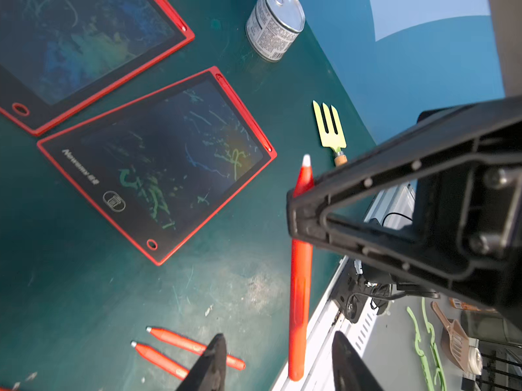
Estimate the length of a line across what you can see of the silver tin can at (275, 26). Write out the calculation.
Real size: about 7.4 cm
Edges: (250, 14), (297, 37)
Apparent size = sqrt((297 - 250)^2 + (37 - 14)^2) = 52 px
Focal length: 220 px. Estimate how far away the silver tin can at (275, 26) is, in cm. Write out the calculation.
Distance from the camera = focal length * real size / apparent size = 220 * 7.4 / 52 = 31.3 cm
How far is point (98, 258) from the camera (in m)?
0.199
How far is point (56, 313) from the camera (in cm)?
17.8
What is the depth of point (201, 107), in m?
0.280
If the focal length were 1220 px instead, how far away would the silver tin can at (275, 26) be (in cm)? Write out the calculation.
Distance from the camera = focal length * real size / apparent size = 1220 * 7.4 / 52 = 173.6 cm
